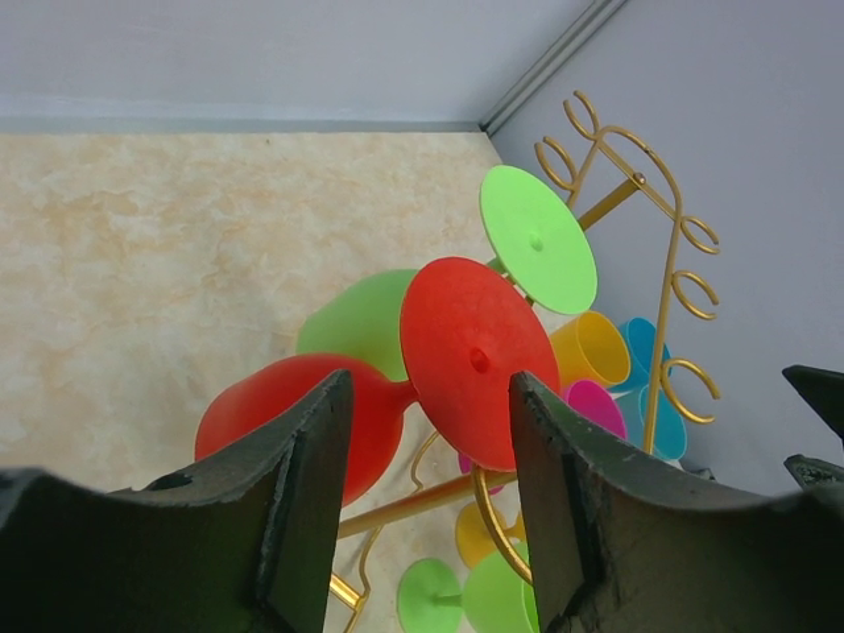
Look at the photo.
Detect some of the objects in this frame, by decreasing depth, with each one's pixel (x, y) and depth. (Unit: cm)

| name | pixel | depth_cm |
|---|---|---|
| blue plastic cup | [638, 334] | 62.0 |
| yellow plastic cup | [588, 346] | 57.7 |
| blue plastic cup | [670, 441] | 56.3 |
| green plastic wine glass | [493, 599] | 37.1 |
| green plastic wine glass | [361, 322] | 27.7 |
| green plastic wine glass | [534, 238] | 23.3 |

